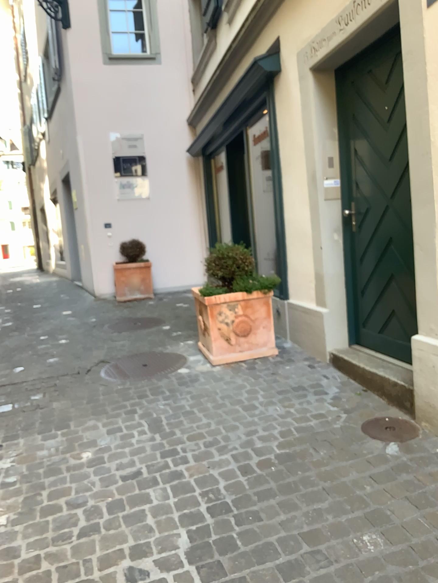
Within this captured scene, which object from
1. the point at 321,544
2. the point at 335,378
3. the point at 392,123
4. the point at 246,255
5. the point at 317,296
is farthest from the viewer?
the point at 246,255

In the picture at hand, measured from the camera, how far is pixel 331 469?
229cm

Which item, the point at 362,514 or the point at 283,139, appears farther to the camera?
the point at 283,139

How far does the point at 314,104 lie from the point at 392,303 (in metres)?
1.55

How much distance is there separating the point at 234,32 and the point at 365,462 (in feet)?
13.3

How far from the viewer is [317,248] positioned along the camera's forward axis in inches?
143

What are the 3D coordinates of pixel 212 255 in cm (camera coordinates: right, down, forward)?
(-6, -29, 405)

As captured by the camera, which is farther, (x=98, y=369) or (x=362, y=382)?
(x=98, y=369)

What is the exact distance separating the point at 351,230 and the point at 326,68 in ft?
3.81

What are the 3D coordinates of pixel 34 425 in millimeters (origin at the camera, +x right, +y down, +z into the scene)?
(-1146, 842, 3039)

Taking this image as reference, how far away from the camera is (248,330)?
393 cm

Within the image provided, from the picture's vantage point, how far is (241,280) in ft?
12.9

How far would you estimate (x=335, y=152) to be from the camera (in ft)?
11.7

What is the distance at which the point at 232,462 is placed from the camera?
2.42 m

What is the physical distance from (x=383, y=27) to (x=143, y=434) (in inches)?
105

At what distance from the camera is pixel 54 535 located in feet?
6.60

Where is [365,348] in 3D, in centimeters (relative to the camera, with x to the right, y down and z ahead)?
(106, 43, 359)

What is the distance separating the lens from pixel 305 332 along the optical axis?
4.05m

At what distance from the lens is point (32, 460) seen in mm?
2619

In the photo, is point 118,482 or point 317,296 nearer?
point 118,482

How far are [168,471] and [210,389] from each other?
1.06 metres

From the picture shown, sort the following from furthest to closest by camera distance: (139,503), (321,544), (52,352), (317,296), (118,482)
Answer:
(52,352) > (317,296) > (118,482) > (139,503) > (321,544)

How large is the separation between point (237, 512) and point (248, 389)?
1.32 m
